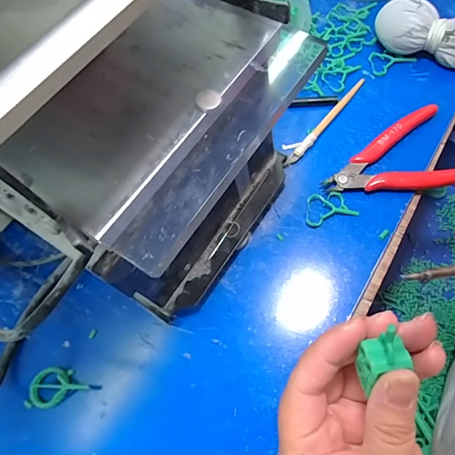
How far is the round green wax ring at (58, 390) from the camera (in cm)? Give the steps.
Endpoints: (28, 407), (82, 382)
Physical span ≈ 4.0 cm
Span in the image = √((82 - 28)² + (407 - 382)²) = 60 px
Focal length ≈ 390 px
Distance from the camera = focal length · physical span / span in the image = 390 · 4.0 / 60 = 26.0 cm
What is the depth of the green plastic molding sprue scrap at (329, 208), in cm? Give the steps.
Endpoints: (307, 226), (357, 211)
Physical span ≈ 4.2 cm
Span in the image = √((357 - 307)² + (226 - 211)²) = 52 px
Distance from the camera = focal length · physical span / span in the image = 390 · 4.2 / 52 = 31.5 cm
